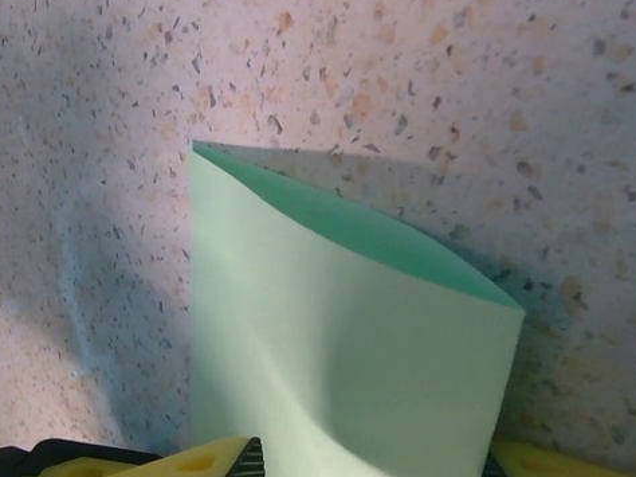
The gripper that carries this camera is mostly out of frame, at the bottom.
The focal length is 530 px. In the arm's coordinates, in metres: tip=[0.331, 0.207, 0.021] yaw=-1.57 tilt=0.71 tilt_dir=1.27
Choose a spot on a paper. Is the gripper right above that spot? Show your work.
Paper: at (352, 345)
Where the gripper would land: (415, 423)
Gap right in the picture ≈ -0.016 m
Gap up in the picture ≈ 0.013 m
Picture right, in the arm's axes = (cos(yaw), sin(yaw)) = (cos(-1.57), sin(-1.57)) = (0.001, -1.000)
Picture up, in the arm's axes = (-sin(yaw), cos(yaw)) = (1.000, 0.001)
Move = gap right · picture right + gap up · picture up = -0.016 · (0.001, -1.000) + 0.013 · (1.000, 0.001) = (0.013, 0.016) m
Target = tip + move = (0.331, 0.207) + (0.013, 0.016) = (0.344, 0.223) m
Length of the move = √(0.013² + 0.016²) = 0.021 m
Lined up (within 0.02 m)? 0.021 ≥ 0.02, so no
